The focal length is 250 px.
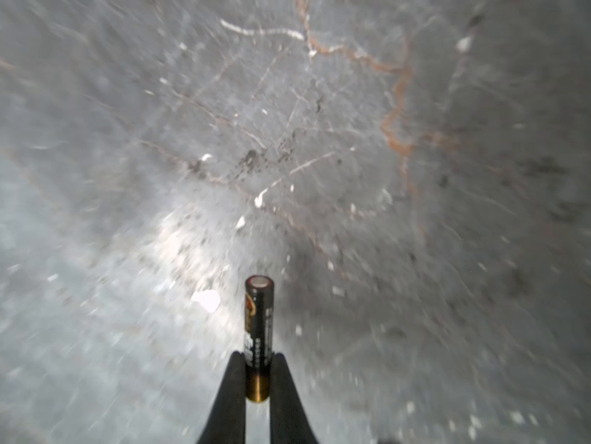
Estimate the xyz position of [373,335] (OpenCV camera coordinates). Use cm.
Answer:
(3.5, 5.0, 12.2)

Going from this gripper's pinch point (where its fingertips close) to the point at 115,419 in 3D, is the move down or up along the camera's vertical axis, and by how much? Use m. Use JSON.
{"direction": "down", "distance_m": 0.051}

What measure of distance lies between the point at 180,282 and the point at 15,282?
0.086 metres

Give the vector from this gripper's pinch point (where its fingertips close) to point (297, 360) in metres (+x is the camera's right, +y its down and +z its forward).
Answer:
(0.015, 0.013, 0.029)

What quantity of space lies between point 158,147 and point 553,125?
15.7cm

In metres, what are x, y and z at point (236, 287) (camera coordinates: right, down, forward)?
(-0.028, 0.029, 0.114)

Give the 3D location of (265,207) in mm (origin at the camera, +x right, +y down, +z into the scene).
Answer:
(-14, -6, 108)

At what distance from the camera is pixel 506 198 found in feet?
0.375

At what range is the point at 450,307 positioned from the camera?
0.122 metres

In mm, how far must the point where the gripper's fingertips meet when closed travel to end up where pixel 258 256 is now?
41

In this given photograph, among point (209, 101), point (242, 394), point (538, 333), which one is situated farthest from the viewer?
point (538, 333)

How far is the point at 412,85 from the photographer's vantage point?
0.104 metres

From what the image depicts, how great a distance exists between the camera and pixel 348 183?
109 mm

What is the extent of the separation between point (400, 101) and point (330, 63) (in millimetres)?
31

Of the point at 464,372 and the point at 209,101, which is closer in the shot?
the point at 209,101

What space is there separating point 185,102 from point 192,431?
0.155 m

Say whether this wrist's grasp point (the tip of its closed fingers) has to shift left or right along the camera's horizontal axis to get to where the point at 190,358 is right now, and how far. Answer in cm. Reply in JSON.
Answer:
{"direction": "left", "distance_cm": 3.9}

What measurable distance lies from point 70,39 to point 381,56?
126 mm

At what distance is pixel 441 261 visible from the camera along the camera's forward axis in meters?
0.118

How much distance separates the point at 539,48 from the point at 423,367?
12.8 centimetres

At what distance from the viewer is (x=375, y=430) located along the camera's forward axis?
13.2cm

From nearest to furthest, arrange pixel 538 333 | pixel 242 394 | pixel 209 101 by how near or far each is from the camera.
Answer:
pixel 242 394 → pixel 209 101 → pixel 538 333

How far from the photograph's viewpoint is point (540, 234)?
0.118 m

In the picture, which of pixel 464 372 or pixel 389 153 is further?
pixel 464 372

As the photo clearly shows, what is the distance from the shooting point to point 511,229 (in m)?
0.117

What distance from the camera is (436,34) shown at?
0.101 meters

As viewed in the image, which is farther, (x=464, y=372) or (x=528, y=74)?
(x=464, y=372)
